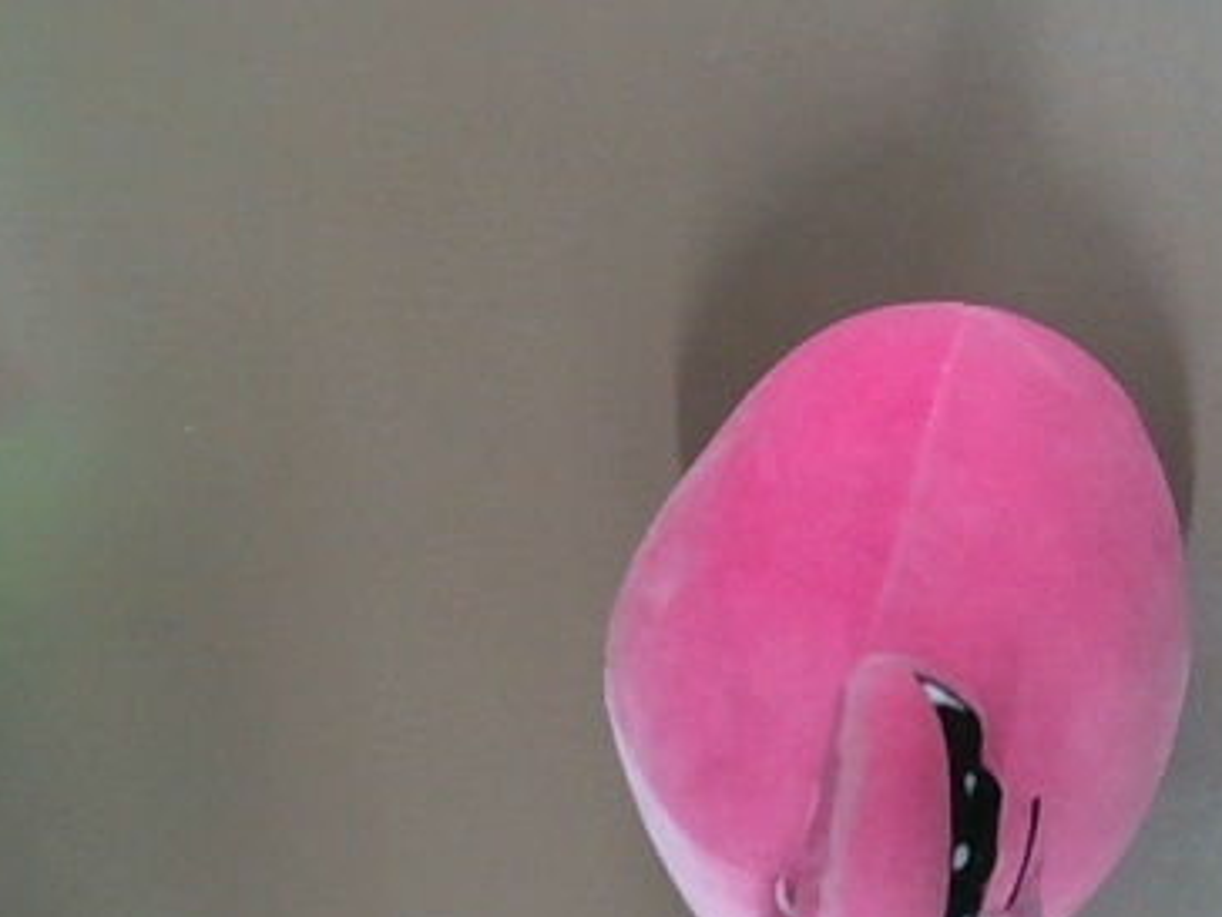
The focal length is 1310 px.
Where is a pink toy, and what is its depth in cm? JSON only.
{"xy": [898, 646], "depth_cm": 26.0}
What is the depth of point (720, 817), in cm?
29.1
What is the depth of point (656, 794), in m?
0.307
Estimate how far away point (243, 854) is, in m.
0.573
